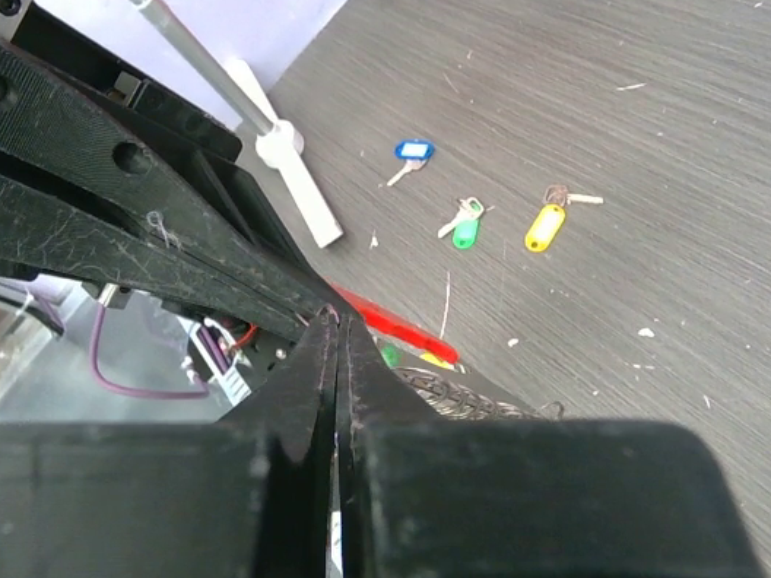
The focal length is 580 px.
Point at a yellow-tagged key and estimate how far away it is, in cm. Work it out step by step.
Pixel: (551, 218)
Opposite edges: (531, 250), (558, 205)
Apparent size = sqrt((558 - 531)**2 + (250 - 205)**2) = 52 px
Real size ~ 4.8 cm
Depth = focal length * real size / apparent size = 580 * 4.8 / 52 = 53.5 cm
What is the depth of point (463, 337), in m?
0.531
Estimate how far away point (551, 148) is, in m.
0.559
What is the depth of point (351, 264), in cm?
62.7
